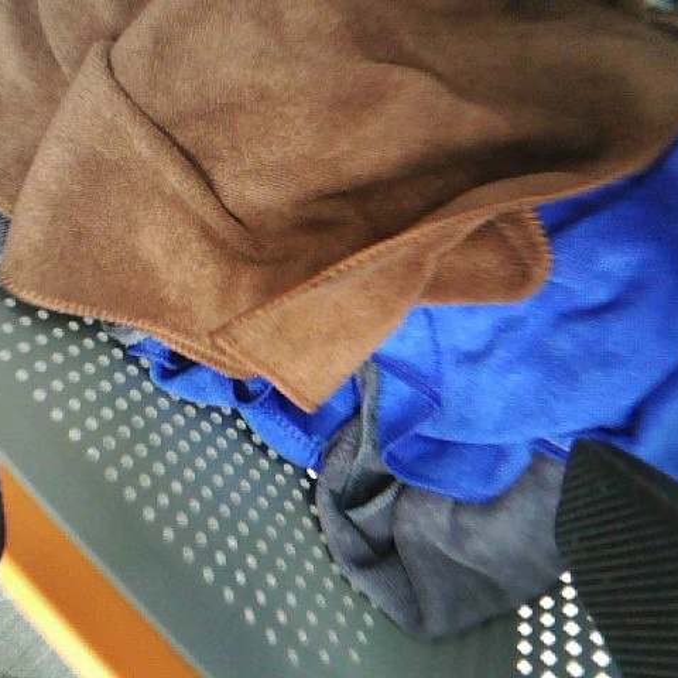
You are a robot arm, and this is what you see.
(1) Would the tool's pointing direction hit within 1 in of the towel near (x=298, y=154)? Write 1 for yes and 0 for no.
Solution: 0
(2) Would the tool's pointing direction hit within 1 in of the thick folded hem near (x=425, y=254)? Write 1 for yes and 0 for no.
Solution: 0
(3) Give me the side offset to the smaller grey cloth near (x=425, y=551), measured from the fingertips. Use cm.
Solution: 6.2 cm to the right
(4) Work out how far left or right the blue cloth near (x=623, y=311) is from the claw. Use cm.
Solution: 12.1 cm to the right
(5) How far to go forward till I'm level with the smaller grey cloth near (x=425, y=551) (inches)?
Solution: Approx. 5.2 in
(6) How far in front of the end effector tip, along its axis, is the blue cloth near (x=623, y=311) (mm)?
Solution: Approx. 124 mm
